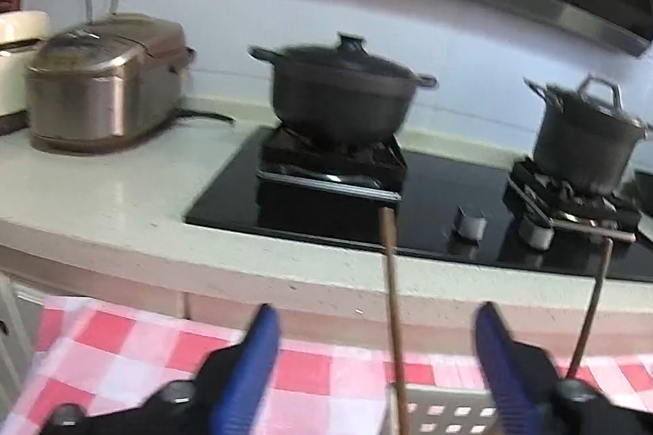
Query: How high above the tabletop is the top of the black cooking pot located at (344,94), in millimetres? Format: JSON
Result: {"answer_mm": 290}
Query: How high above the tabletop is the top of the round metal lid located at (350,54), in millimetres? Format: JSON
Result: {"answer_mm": 309}
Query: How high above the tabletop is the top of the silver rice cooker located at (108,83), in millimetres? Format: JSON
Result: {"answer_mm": 296}
